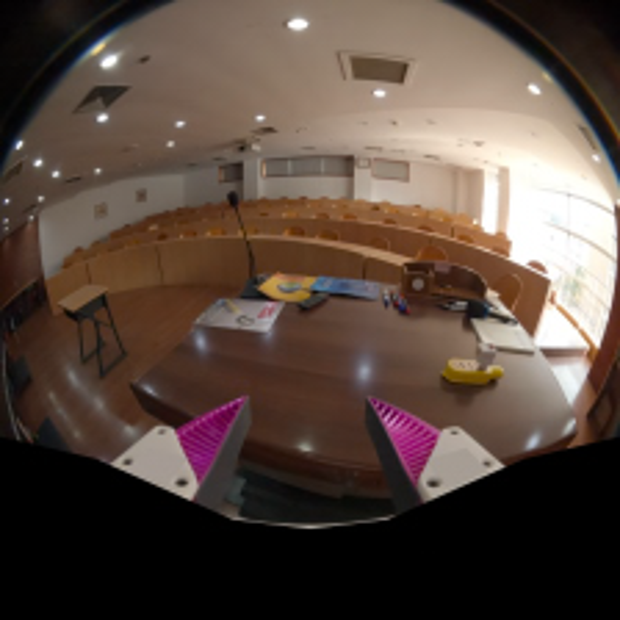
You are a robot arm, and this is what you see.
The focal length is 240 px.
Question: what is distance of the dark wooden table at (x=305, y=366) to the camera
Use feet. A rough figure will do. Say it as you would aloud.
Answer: Two feet.

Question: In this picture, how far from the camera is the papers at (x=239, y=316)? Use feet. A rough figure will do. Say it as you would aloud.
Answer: Three feet.

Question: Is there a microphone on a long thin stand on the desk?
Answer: Yes, a black microphone on a thin stand rises from the far side of the desk.

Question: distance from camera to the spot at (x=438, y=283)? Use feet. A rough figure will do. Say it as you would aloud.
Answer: Three feet.

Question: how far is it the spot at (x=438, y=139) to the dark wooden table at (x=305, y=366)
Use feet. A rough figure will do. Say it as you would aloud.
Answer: Fourteen feet.

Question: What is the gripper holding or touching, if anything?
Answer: The gripper is not holding anything.

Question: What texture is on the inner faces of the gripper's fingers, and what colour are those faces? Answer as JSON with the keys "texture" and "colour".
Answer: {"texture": "ridged", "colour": "magenta"}

